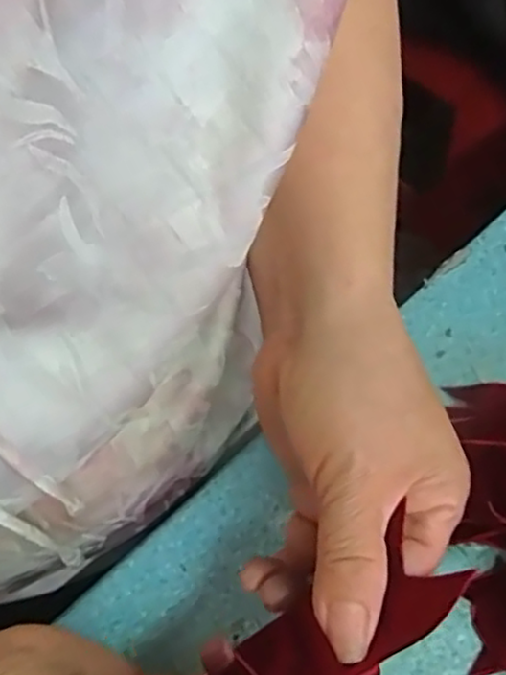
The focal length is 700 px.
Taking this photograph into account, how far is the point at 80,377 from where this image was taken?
22.6 cm

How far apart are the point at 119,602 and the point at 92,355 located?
14.0 centimetres

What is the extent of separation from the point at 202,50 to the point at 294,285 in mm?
99

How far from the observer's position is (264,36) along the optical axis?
194mm

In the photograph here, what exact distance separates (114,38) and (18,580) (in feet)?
0.80

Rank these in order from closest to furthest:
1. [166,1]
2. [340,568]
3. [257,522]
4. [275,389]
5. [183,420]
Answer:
[166,1] → [340,568] → [275,389] → [183,420] → [257,522]

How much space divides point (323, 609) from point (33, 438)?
11.0 cm

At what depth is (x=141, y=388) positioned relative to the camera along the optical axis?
0.765 feet

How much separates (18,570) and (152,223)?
7.23 inches

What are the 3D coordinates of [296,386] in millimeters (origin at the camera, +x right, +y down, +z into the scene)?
(15, 17, 243)

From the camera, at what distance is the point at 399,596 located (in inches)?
9.02

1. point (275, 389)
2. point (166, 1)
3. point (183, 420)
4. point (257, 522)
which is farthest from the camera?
point (257, 522)

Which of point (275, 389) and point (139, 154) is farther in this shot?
point (275, 389)

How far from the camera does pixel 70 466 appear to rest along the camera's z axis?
9.79 inches

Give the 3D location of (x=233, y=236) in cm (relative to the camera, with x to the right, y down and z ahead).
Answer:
(-0.6, -3.0, 21.2)

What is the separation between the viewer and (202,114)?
0.651 ft

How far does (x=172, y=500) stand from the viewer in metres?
0.34

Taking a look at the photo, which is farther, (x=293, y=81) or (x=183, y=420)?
(x=183, y=420)

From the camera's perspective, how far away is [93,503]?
28.2 cm

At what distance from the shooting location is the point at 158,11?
0.599ft

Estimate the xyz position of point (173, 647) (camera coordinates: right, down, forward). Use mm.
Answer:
(-34, 135, 298)

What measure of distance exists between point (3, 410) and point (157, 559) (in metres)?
0.13
